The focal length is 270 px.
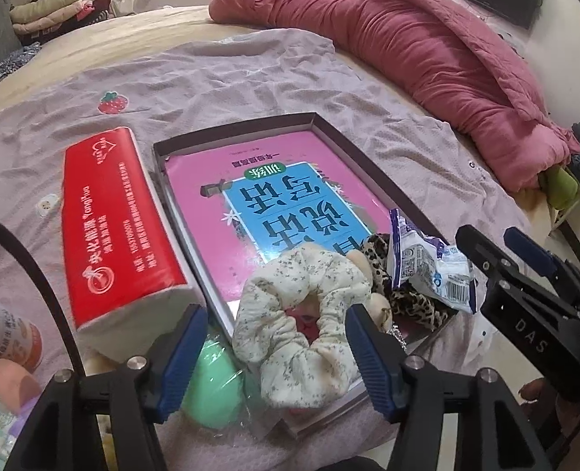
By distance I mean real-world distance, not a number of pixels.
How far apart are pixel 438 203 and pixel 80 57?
1019 mm

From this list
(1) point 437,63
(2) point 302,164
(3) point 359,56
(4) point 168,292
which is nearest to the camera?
(4) point 168,292

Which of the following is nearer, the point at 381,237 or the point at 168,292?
the point at 168,292

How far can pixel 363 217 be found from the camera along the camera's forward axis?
0.290 meters

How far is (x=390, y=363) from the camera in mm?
77

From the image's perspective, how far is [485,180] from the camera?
0.385 m

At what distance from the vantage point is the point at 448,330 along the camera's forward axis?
229 mm

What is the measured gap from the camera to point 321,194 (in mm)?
297

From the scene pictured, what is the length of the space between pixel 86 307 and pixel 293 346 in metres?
0.116

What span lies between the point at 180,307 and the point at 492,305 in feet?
0.554

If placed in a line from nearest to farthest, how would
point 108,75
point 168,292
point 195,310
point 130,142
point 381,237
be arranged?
point 195,310 → point 168,292 → point 130,142 → point 381,237 → point 108,75

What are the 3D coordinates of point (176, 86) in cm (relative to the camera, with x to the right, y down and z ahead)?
(-20.0, -26.8, 40.2)

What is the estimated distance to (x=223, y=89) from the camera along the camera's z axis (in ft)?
1.316

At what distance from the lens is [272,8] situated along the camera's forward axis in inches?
28.25

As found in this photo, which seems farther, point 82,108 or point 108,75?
point 108,75

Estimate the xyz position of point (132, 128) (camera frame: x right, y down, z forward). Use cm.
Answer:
(-20.9, -14.4, 29.9)

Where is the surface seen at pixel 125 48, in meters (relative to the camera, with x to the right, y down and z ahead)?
(-0.496, -0.578, 0.568)

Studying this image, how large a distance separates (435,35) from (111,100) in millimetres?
728

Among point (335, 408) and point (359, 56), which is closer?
point (335, 408)

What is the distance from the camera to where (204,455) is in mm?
136

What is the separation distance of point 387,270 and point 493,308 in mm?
117

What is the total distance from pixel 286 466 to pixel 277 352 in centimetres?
10.8

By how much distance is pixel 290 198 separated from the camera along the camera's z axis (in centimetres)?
28.6
